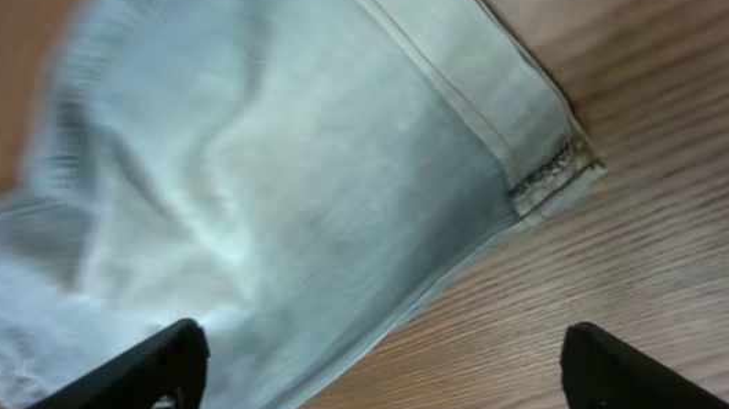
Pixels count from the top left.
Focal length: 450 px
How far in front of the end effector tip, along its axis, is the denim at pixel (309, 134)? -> Something like 14.1 cm.
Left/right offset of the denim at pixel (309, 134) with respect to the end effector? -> 3.8 cm to the left, approximately.
